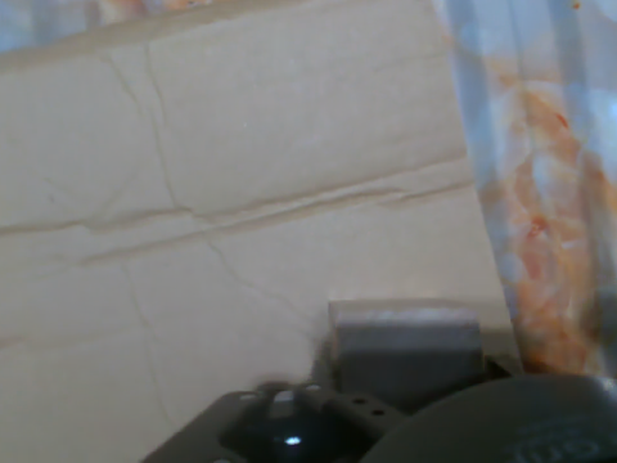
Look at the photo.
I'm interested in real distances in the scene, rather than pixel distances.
Operator: Find the distance between the point at (564, 66) and the point at (354, 241). Round it.
Robot: roughly 12 cm
Operator: I want to know how far the point at (194, 413) is from the camera. Round it.
Robot: roughly 24 cm
Operator: What is the depth value of the point at (300, 315)? Round it.
Robot: roughly 24 cm
